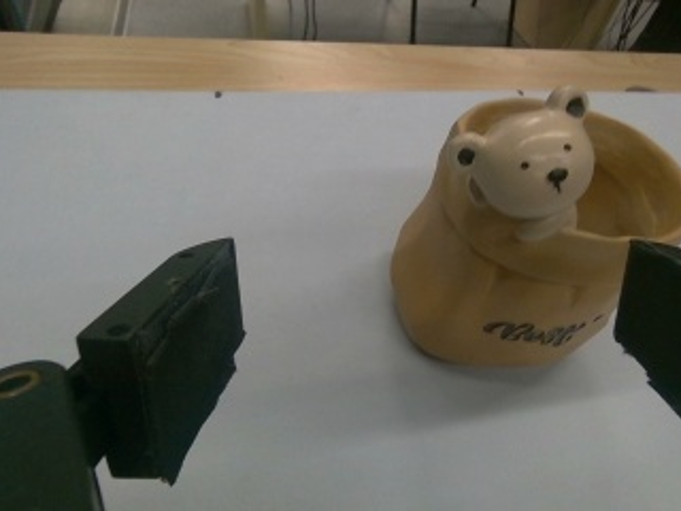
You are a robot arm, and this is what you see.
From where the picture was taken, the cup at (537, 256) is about 12 cm away.
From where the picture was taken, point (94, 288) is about 19 cm away.
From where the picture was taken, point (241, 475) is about 15 cm away.
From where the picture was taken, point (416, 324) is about 17 cm away.
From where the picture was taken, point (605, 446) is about 16 cm away.
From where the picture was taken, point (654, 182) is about 15 cm away.
